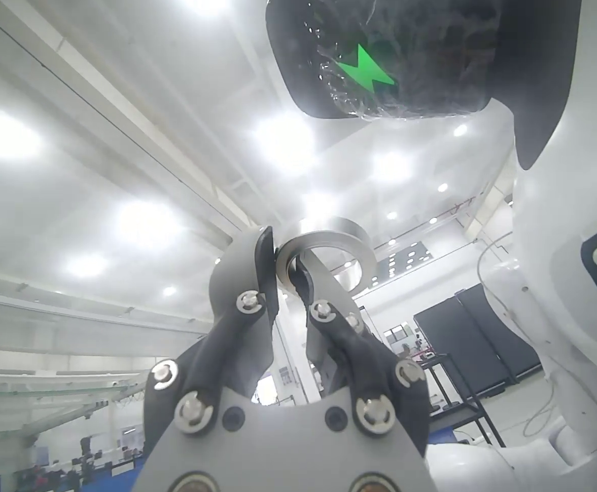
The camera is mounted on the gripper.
Measured from the camera, the spot at x=105, y=302 is 3.84 m away.
Measured from the camera, the spot at x=79, y=330 is 3.91 m away.
Measured from the camera, the spot at x=498, y=58 is 0.17 m away.
Measured from the camera, the spot at x=149, y=277 is 4.77 m away.
Measured from the camera, the spot at x=470, y=477 is 0.32 m away.
Measured from the camera, the spot at x=278, y=87 is 4.20 m away.
